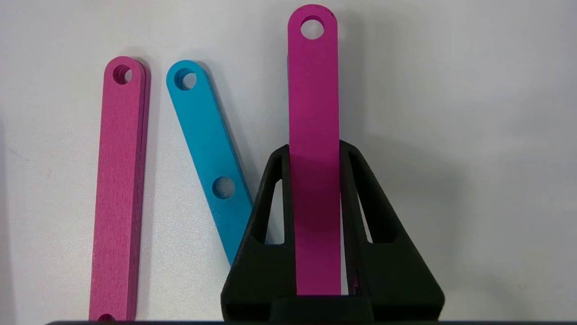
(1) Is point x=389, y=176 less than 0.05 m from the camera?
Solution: Nope.
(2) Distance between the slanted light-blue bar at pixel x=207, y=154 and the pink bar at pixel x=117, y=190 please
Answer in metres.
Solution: 0.044 m.
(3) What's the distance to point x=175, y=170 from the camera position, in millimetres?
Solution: 137 mm.
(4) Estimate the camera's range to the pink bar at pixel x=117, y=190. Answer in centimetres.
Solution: 13.1 cm.
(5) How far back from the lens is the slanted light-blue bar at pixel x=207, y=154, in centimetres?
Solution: 12.9 cm.
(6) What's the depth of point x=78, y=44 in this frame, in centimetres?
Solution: 14.0 cm.
